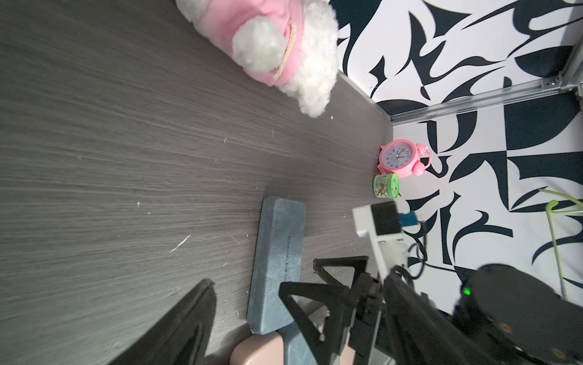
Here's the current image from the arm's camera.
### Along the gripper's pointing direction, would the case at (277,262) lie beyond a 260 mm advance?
No.

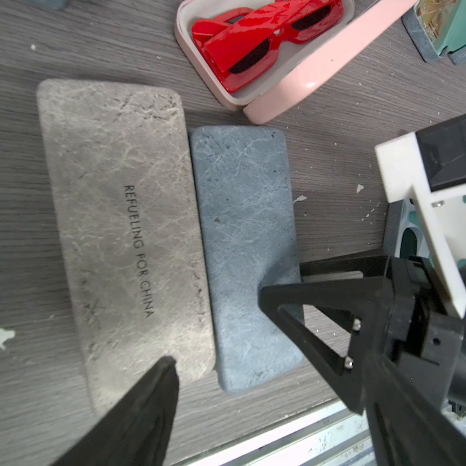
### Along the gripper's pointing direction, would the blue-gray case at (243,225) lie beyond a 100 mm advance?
No.

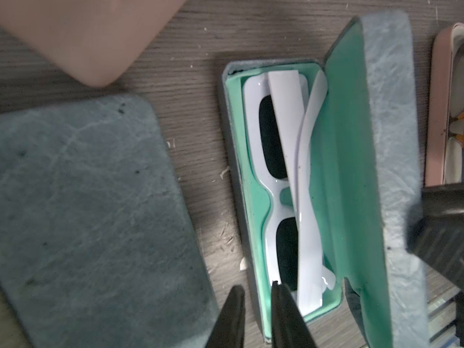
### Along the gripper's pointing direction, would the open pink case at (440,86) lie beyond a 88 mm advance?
Yes.

